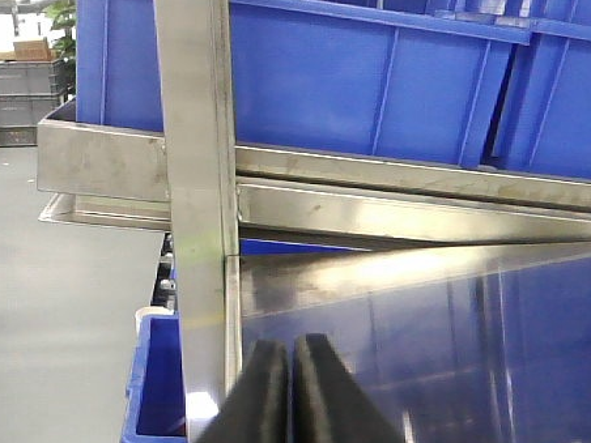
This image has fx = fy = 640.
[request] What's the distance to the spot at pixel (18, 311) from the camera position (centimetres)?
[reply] roughly 206.7 centimetres
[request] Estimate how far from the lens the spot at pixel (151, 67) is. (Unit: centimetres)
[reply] roughly 64.4 centimetres
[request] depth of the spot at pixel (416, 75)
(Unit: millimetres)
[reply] roughly 684 millimetres
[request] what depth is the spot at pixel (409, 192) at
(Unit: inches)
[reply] roughly 27.1 inches
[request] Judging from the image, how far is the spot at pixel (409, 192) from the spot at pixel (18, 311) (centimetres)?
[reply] roughly 173.7 centimetres
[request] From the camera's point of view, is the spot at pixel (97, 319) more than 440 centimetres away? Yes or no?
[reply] no
